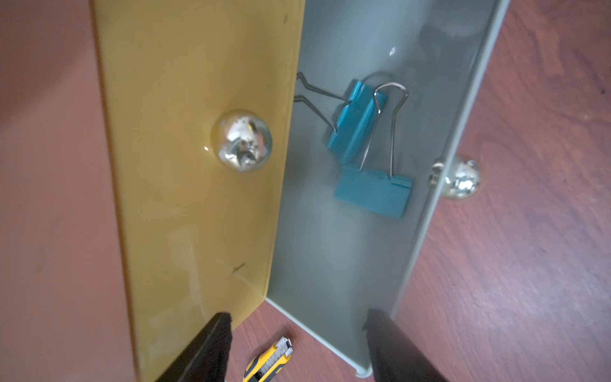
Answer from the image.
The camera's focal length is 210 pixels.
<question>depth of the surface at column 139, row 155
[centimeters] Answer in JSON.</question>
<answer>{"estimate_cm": 6.8}</answer>
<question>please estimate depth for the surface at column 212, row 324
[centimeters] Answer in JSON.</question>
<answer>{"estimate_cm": 8.0}</answer>
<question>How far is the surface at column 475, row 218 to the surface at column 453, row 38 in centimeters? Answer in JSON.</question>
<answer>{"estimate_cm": 12.3}</answer>
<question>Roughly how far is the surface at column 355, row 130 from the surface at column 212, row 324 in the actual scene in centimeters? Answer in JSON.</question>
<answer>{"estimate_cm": 16.7}</answer>
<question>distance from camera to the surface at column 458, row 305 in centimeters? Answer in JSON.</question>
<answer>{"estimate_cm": 17.9}</answer>
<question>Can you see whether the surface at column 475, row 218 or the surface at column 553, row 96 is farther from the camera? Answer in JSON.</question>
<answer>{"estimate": "surface at column 475, row 218"}</answer>
